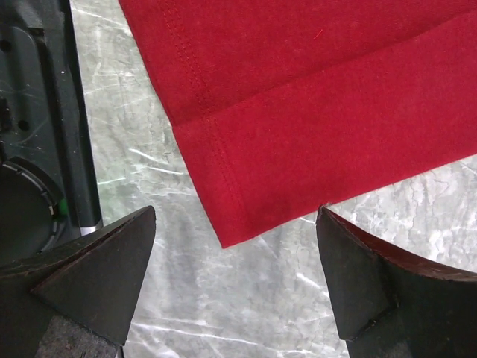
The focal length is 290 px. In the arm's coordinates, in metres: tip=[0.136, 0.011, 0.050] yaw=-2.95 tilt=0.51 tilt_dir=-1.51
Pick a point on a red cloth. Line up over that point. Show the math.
Red cloth: at (303, 104)
Going straight down, the gripper lands at: (232, 186)
Error right in the picture ≈ 0.043 m
Error up in the picture ≈ 0.049 m
Picture right, in the arm's axes = (cos(yaw), sin(yaw)) = (cos(-2.95), sin(-2.95)) = (-0.982, -0.190)
Picture up, in the arm's axes = (-sin(yaw), cos(yaw)) = (0.190, -0.982)
Move = error right · picture right + error up · picture up = 0.043 · (-0.982, -0.190) + 0.049 · (0.190, -0.982) = (-0.033, -0.056) m
New position = tip + move = (0.136, 0.011) + (-0.033, -0.056) = (0.103, -0.045) m
Distance to move = √((-0.033)² + (-0.056)²) = 0.065 m
Lined up before the move (within 0.02 m)? 0.065 ≥ 0.02, so no
